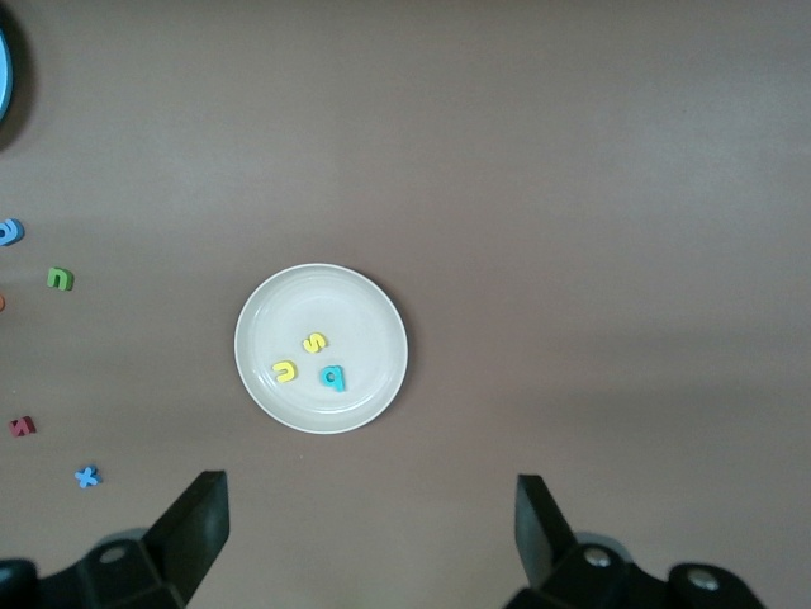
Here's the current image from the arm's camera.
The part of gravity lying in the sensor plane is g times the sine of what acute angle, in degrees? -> 9 degrees.
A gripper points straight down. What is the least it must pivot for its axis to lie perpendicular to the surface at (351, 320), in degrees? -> 2 degrees.
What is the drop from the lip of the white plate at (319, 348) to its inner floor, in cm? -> 1.7 cm.
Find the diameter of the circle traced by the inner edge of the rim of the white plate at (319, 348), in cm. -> 18.7 cm.
